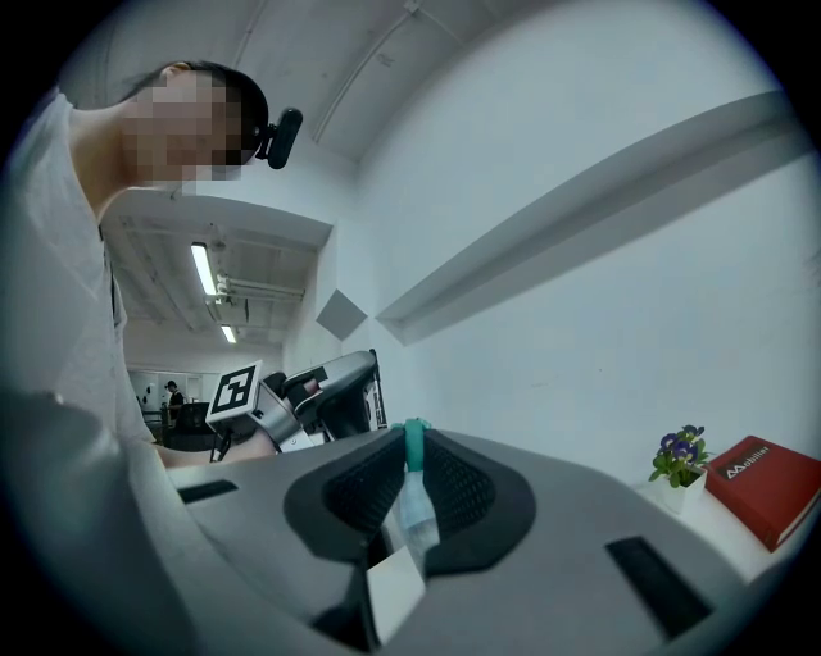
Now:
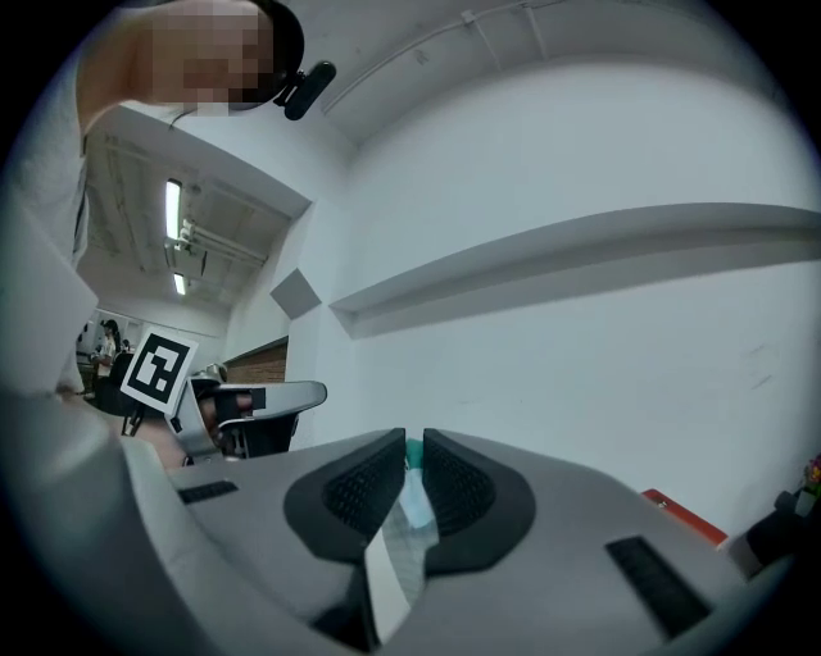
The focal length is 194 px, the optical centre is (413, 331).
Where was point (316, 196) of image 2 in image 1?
[335, 219]
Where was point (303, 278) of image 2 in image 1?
[344, 297]
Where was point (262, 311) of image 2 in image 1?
[312, 340]
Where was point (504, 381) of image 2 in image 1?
[578, 352]
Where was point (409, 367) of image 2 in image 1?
[471, 360]
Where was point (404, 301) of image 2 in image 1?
[449, 295]
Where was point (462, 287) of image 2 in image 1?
[507, 264]
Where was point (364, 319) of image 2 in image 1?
[413, 323]
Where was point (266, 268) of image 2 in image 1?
[305, 300]
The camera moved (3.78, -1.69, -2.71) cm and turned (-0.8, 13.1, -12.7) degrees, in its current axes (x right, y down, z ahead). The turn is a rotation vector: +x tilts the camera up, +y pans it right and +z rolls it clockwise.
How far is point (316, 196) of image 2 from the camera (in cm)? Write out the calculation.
Same point in image 1: (335, 219)
Lens distortion: too large to triangulate
Depth ≈ 101.5 cm
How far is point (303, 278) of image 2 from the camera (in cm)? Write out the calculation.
Same point in image 1: (344, 297)
Lens distortion: too large to triangulate
Depth ≈ 83.3 cm
